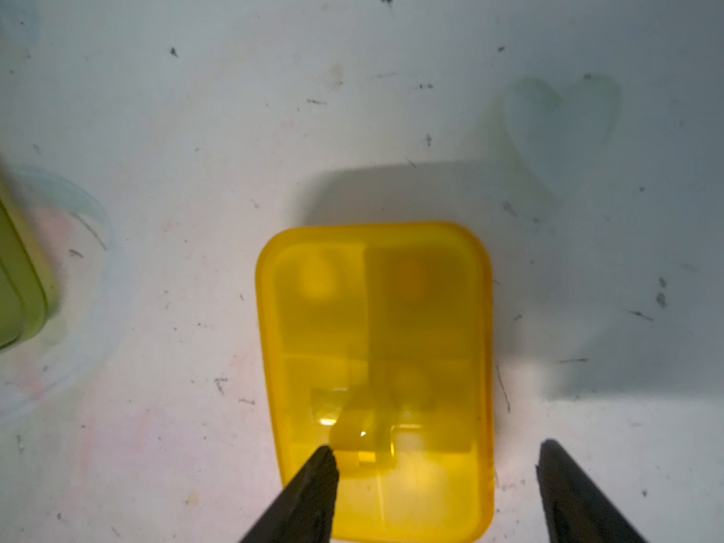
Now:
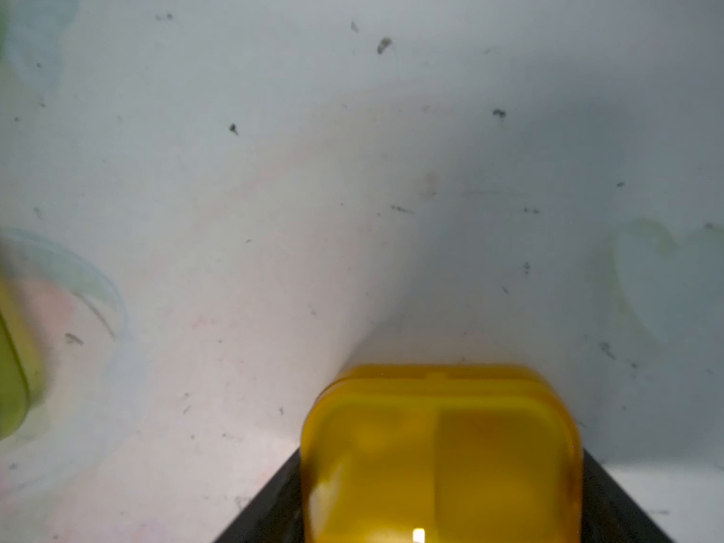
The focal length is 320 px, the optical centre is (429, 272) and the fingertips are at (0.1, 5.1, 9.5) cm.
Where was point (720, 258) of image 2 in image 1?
[602, 107]
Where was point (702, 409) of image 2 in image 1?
[603, 256]
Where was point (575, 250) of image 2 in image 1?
[468, 117]
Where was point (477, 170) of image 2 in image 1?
[375, 57]
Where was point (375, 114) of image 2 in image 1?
[284, 19]
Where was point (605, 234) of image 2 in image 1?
[493, 97]
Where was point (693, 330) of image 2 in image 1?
[586, 179]
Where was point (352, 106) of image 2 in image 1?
[264, 15]
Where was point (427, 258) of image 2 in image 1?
[343, 144]
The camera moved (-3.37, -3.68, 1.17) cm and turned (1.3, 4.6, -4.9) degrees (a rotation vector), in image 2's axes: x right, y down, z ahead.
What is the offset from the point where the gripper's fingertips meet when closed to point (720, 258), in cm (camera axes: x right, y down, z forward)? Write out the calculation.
Same point in image 1: (602, 107)
Lens distortion: small
With the camera's turn undone = (602, 107) rotated by (-1.3, -4.6, 4.9) degrees = (581, 136)
Disparity in x = 581 - 720 = -139 px
Pixels from centre = 581 - 429 = 152 px
Depth = (focal length × move right - pixels from centre × move ahead) / disparity = (320 × (-3.37) - 152 × 1.17) / (-139) = (-1078.4 - 177.84) / (-139) = -1256.24 / (-139) = 9.0 cm
Right of the camera = (x - centre x) × depth / focal length = (720 - 429) × 9.0 / 320 = 8.2 cm
Down from the camera = (y - centre y) × depth / focal length = (258 - 272) × 9.0 / 320 = -0.4 cm
From the fingertips = (right, down, depth) - fingertips = (8.2, -0.4, 9.0) - (0.1, 5.1, 9.5) = (8.1, -5.5, -0.5) cm
Between the fingers? no
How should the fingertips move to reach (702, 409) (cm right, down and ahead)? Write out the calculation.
Same point in image 1: (603, 256)
Lens distortion: small
With the camera's turn undone = (603, 256) rotated by (-1.3, -4.6, 4.9) degrees = (571, 277)
Disparity in y = 277 - 409 = -132 px
Pixels from centre = 277 - 272 = 5 px
Depth = (focal length × move down - pixels from centre × move ahead) / disparity = (320 × (-3.68) - 5 × 1.17) / (-132) = (-1177.6 - 5.85) / (-132) = -1183.45 / (-132) = 9.0 cm
Right of the camera ≈ 7.7 cm
Down from the camera ≈ 3.6 cm
From the fingertips = (right, down, depth) - fingertips = (7.7, 3.6, 9.0) - (0.1, 5.1, 9.5) = (7.6, -1.5, -0.5) cm
Between the fingers? no
